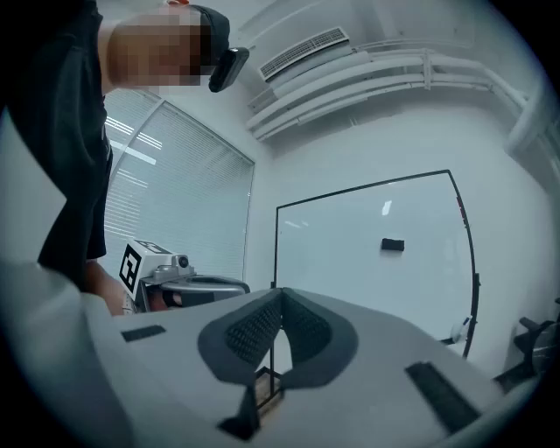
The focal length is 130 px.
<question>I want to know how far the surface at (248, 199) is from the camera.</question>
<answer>135.3cm.</answer>
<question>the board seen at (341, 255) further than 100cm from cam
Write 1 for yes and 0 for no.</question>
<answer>0</answer>
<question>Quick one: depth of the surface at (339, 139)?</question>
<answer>124.9cm.</answer>
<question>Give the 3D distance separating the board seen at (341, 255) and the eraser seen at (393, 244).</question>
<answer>28.4cm.</answer>
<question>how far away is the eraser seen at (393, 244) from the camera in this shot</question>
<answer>54.2cm.</answer>
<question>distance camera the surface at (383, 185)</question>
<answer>65.4cm.</answer>
